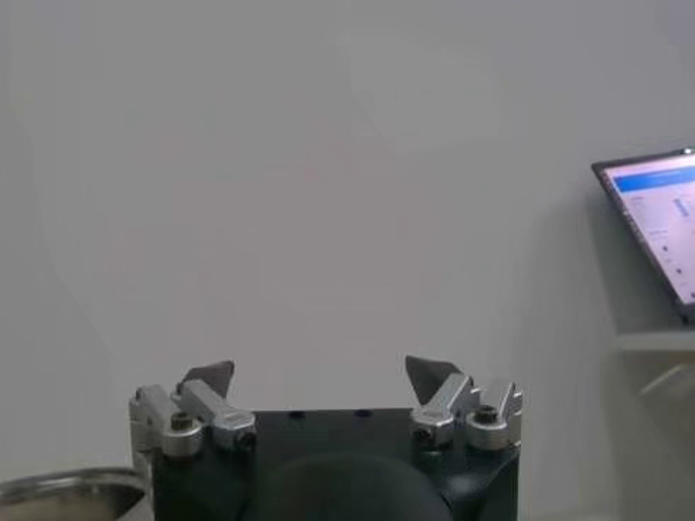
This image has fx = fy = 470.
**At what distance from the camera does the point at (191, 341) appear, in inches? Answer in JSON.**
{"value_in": 24.7}

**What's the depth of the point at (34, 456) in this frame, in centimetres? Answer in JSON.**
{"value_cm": 57.0}

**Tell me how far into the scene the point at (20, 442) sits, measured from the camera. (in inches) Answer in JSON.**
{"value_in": 22.4}

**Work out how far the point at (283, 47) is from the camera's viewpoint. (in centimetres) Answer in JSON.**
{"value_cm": 69.4}

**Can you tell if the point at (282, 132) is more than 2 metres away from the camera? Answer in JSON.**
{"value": false}

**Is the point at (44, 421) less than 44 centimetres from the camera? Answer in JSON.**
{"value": false}

